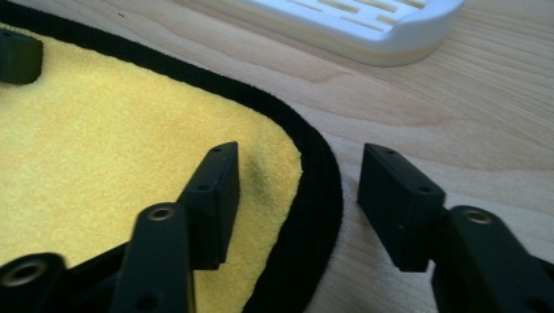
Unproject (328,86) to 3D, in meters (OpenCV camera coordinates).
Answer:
(0.025, -0.033, 0.135)

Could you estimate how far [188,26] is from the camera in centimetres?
16.2

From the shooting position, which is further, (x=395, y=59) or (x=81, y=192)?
(x=395, y=59)

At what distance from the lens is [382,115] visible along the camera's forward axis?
0.12 m

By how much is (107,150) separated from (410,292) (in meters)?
0.12

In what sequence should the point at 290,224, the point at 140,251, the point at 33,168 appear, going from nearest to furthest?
1. the point at 140,251
2. the point at 290,224
3. the point at 33,168

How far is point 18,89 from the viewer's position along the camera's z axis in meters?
0.14

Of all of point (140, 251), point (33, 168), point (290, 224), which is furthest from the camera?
point (33, 168)

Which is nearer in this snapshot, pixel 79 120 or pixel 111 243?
pixel 111 243

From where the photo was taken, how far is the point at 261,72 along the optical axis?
0.14 meters

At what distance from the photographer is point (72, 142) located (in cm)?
12.5

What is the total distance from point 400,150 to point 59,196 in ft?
0.46

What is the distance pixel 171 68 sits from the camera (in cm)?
13.0

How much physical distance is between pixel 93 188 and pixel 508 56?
191 mm

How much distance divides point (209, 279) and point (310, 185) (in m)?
0.04

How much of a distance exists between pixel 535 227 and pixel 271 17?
144 mm

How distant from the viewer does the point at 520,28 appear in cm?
14.4

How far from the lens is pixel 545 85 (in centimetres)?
12.6

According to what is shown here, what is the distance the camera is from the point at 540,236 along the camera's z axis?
0.321 ft

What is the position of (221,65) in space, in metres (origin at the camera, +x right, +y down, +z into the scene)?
(-0.028, -0.047, 0.146)

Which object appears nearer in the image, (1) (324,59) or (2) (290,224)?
(2) (290,224)

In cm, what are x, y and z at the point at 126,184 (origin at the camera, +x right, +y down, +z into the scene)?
(-5.4, 1.0, 10.1)

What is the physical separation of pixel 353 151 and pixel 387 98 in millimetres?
33
